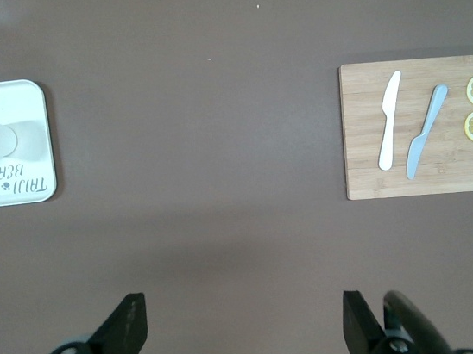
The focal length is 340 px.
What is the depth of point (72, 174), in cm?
60.6
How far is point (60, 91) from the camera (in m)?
0.600
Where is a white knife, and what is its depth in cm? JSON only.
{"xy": [391, 91], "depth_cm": 57.9}
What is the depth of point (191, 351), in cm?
61.6
